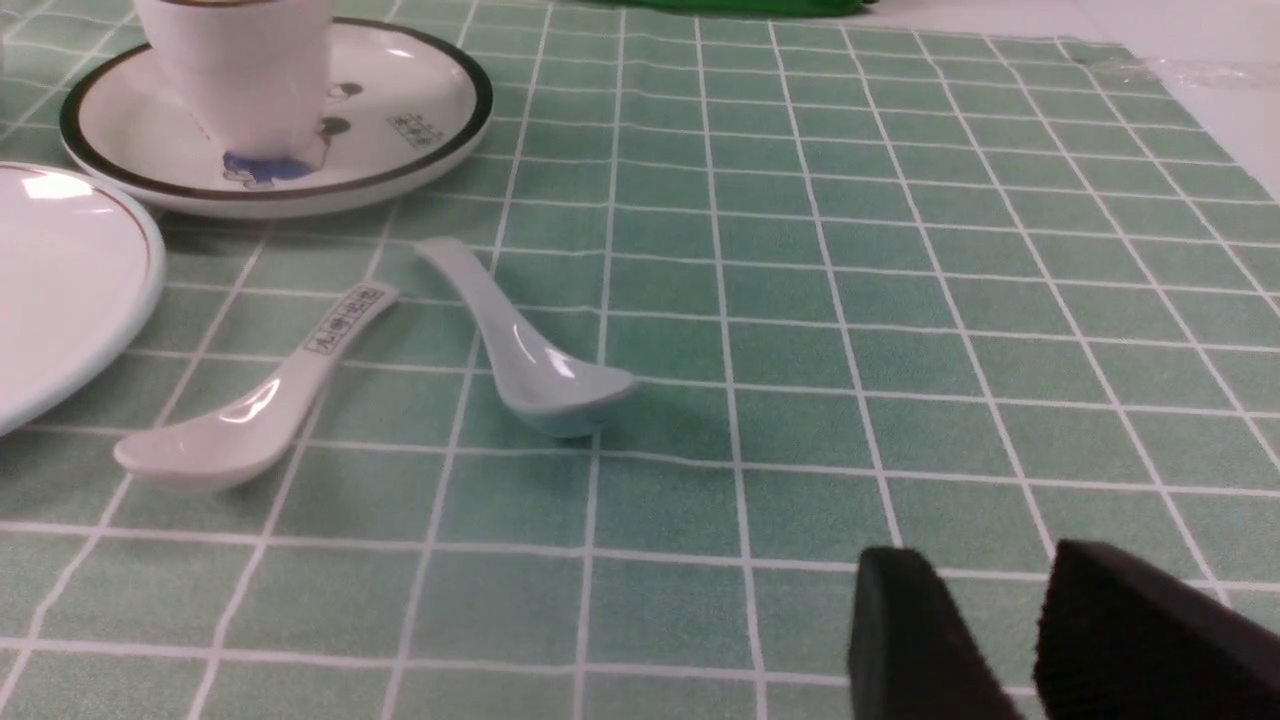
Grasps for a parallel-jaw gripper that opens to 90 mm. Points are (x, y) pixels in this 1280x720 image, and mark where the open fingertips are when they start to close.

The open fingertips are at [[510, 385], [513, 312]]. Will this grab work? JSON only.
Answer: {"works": false, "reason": "finger_hits_object"}

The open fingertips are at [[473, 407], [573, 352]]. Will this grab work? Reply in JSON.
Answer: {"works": true}

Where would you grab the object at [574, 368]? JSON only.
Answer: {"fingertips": [[442, 370], [585, 337]]}

